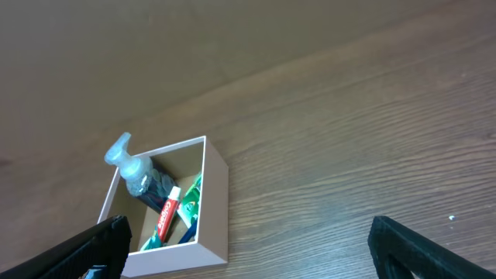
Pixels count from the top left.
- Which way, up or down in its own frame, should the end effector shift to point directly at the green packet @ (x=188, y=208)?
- Move down.
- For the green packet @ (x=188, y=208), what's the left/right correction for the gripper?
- Roughly 0.103 m left.
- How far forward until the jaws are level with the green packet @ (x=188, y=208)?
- 0.281 m more.
